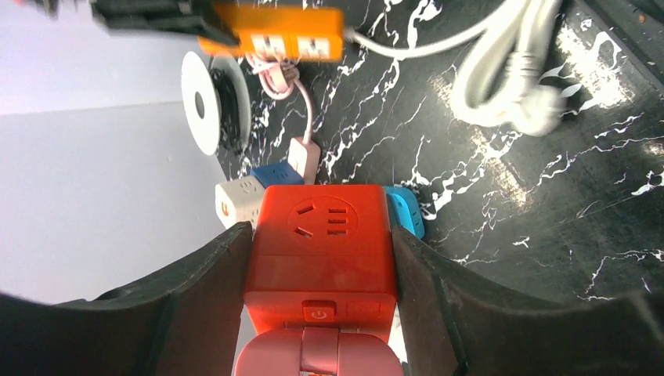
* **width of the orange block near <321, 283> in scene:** 5 cm.
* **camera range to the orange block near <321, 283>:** 12 cm.
